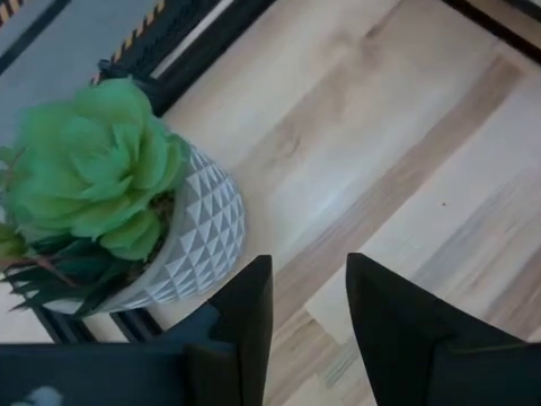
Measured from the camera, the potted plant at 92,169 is 0.19 m away.
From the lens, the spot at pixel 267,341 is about 0.09 m away.
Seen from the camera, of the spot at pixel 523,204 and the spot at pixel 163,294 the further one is the spot at pixel 523,204.
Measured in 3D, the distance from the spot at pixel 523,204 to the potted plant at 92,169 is 0.31 m.
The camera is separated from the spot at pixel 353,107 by 0.33 m.
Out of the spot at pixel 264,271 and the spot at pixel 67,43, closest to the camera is the spot at pixel 264,271.
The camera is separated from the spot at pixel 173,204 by 0.20 m.
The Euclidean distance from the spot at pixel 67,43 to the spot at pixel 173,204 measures 1.69 m.
